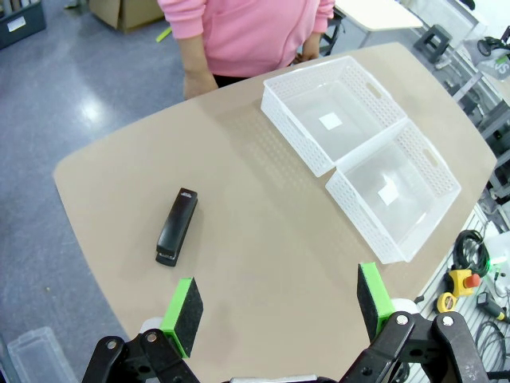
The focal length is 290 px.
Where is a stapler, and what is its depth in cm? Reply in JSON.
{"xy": [176, 226], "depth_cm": 40.2}
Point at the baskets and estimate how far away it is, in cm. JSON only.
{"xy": [362, 231], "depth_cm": 52.0}
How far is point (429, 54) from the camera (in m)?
2.89
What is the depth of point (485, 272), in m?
0.70
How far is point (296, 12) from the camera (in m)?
0.62
